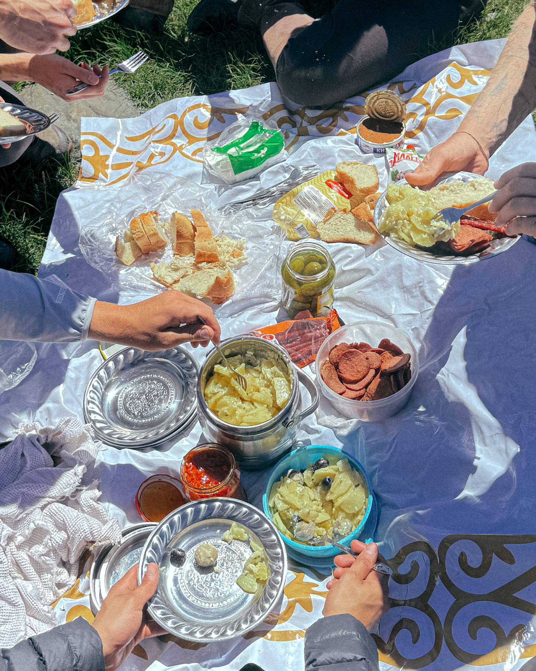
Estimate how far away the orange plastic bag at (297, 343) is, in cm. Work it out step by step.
Endpoints: (261, 337), (335, 309)
Physical size ≈ 30.8 cm
Size in pixels = √((335 - 261)² + (337 - 309)²) = 79 px
Focal length ≈ 530 px
Distance = focal length · physical size / size in pixels = 530 · 30.8 / 79 = 206.6 cm
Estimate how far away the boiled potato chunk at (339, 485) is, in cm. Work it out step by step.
Endpoints: (347, 471), (334, 500)
Physical size ≈ 9.9 cm
Size in pixels = √((347 - 334)² + (500 - 471)²) = 32 px
Distance = focal length · physical size / size in pixels = 530 · 9.9 / 32 = 164.0 cm
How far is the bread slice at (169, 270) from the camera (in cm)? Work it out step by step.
Endpoints: (153, 276), (193, 266)
Physical size ≈ 18.8 cm
Size in pixels = √((193 - 153)² + (276 - 266)²) = 41 px
Distance = focal length · physical size / size in pixels = 530 · 18.8 / 41 = 243.0 cm
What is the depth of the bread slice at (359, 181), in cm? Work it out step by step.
Endpoints: (338, 178), (378, 178)
Physical size ≈ 18.9 cm
Size in pixels = 378 - 338 = 40 px
Distance = focal length · physical size / size in pixels = 530 · 18.9 / 40 = 250.4 cm
